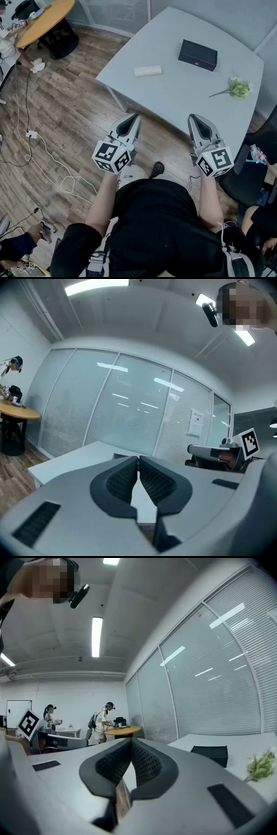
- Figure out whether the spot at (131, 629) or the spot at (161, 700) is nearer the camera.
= spot at (161, 700)
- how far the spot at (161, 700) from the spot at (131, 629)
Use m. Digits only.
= 2.53
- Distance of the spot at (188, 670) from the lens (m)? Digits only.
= 1.10
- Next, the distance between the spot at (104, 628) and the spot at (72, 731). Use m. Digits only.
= 3.51
